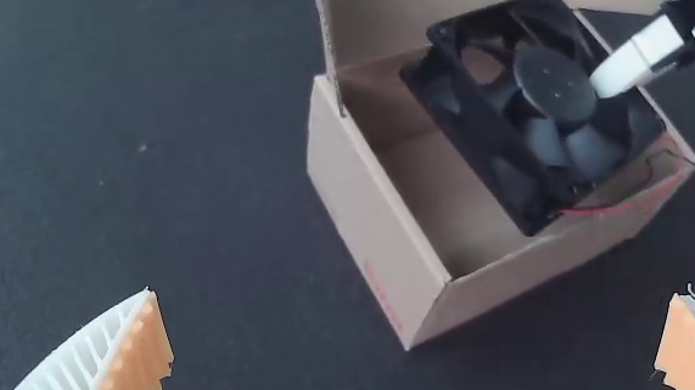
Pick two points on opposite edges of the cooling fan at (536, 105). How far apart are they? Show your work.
True size ≈ 9.7 cm
Edge pixels: (464, 14), (599, 185)
Size in pixels = sqrt((599 - 464)^2 + (185 - 14)^2) = 218 px
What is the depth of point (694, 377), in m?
0.11
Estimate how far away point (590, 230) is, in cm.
34.0
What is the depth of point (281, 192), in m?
0.39
